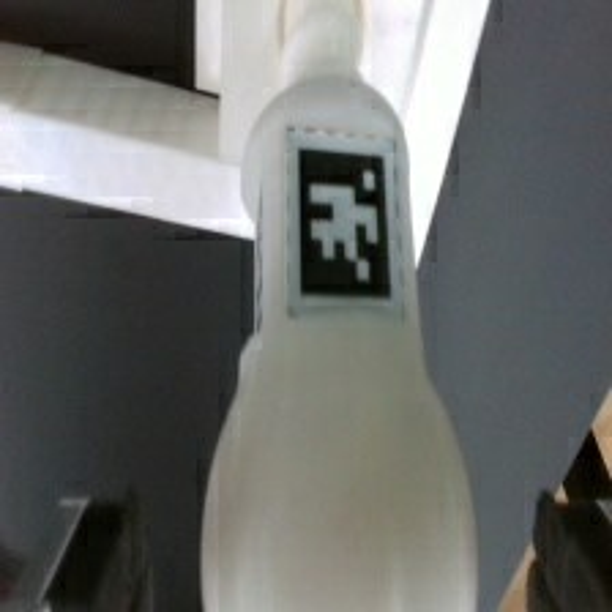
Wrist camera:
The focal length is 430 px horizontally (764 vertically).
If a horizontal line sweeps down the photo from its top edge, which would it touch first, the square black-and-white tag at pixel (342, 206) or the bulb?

the square black-and-white tag

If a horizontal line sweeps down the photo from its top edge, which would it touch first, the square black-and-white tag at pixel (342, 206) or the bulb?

the square black-and-white tag

